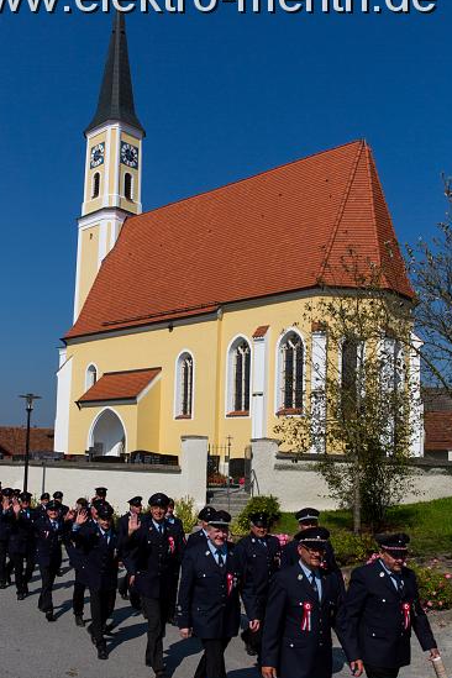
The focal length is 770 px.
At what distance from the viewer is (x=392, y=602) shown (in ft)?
18.8

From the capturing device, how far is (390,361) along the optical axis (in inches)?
693

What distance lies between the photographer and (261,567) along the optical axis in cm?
856

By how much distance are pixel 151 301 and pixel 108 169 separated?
11.2m

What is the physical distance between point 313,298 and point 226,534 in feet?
67.4

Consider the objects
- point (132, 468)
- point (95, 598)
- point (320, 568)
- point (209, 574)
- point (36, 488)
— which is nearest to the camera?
point (320, 568)

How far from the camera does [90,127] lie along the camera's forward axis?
44740 millimetres

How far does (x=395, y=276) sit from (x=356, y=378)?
253 centimetres

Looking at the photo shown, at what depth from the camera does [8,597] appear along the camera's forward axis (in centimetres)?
1264

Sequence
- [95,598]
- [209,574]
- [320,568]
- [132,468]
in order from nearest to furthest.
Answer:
[320,568] < [209,574] < [95,598] < [132,468]

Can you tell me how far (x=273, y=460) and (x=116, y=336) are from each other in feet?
56.0

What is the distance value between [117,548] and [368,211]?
21.6 m

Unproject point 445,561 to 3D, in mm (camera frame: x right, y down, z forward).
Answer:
(4168, 4227, 14612)

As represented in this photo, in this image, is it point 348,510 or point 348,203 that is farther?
point 348,203

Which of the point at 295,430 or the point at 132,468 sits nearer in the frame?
the point at 295,430

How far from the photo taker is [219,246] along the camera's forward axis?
3400 centimetres

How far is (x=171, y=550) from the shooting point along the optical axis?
8.72m

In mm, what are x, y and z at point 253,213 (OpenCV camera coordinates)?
(1198, -5439, 33502)

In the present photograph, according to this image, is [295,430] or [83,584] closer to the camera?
[83,584]

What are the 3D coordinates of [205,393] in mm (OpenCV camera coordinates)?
(-823, 2192, 31035)

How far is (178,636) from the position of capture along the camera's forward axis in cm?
996

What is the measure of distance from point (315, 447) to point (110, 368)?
59.1ft

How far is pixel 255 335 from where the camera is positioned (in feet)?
94.5
